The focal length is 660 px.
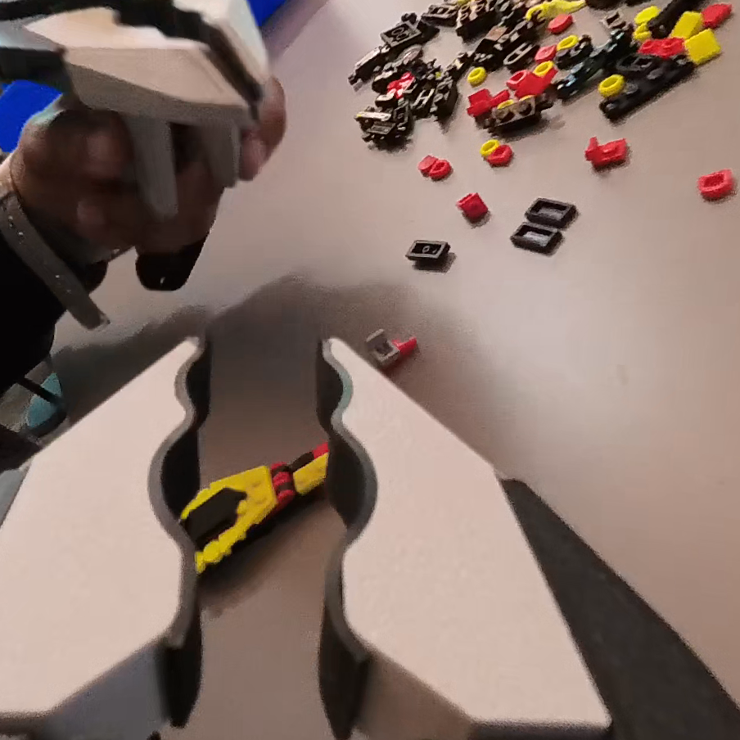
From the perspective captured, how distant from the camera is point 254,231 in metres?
0.36

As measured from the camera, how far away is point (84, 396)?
0.36 m

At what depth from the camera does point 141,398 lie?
0.11 meters

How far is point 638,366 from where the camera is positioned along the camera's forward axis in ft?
0.64

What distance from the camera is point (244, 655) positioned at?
202mm

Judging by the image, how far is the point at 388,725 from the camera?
71 millimetres
